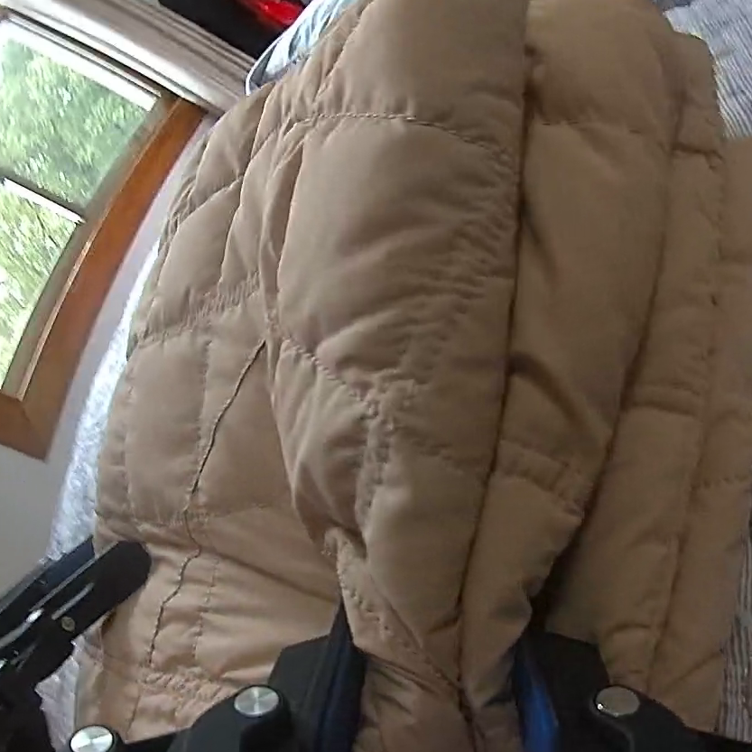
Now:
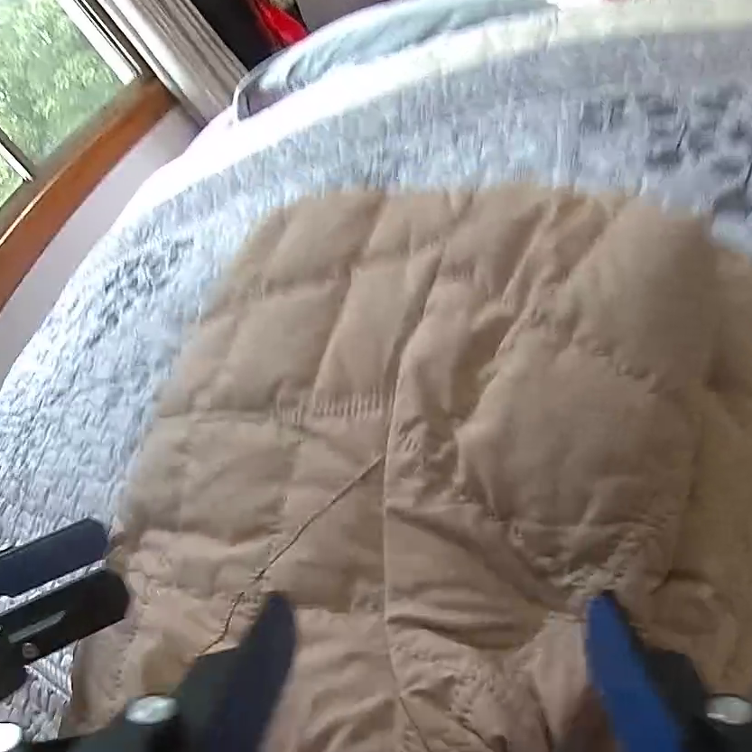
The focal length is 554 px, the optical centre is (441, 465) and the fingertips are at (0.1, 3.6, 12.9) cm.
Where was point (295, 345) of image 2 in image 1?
[201, 249]
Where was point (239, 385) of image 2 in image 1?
[163, 304]
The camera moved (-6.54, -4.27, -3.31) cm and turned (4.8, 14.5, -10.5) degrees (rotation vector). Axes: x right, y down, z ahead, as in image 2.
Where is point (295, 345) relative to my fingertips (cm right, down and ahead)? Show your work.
Same point in image 1: (201, 249)
Lens distortion: too large to triangulate
Depth by eye ~ 18.7 cm
Right of the camera ~ -5.1 cm
Down from the camera ~ -4.2 cm
From the fingertips = (right, down, depth) - fingertips = (-5.1, -4.2, 18.7) - (0.1, 3.6, 12.9) = (-5.2, -7.8, 5.8) cm
Between the fingers? no
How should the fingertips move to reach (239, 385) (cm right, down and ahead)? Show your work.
Same point in image 1: (163, 304)
Lens distortion: too large to triangulate
Depth by eye ~ 19.3 cm
Right of the camera ~ -7.4 cm
Down from the camera ~ -2.9 cm
From the fingertips = (right, down, depth) - fingertips = (-7.4, -2.9, 19.3) - (0.1, 3.6, 12.9) = (-7.5, -6.5, 6.4) cm
Between the fingers? no
